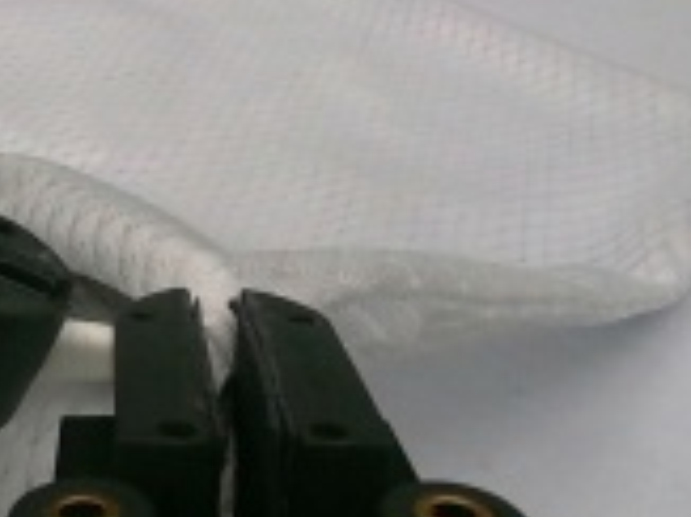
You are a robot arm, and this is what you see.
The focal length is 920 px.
**Question:** Which is closer to the camera if you compare the point at (247, 74) and the point at (540, 493)?
**Answer:** The point at (540, 493).

**Question:** Nearer to camera: the point at (536, 171), or the point at (387, 298)?
**Answer:** The point at (387, 298).

**Question:** Checking: how far is the point at (307, 129) from my camera right now, in mm?
**Answer:** Around 301 millimetres.

**Question:** Let me know the depth of the point at (52, 294). Answer in mm.
**Answer:** Around 111 millimetres.

**Question:** What is the distance between the camera and the point at (523, 222), in mm?
**Answer:** Around 279 millimetres.

**Question:** What's the as-the-crow-flies distance from the point at (247, 74) to the point at (52, 294), in mm?
**Answer:** Around 223 millimetres.

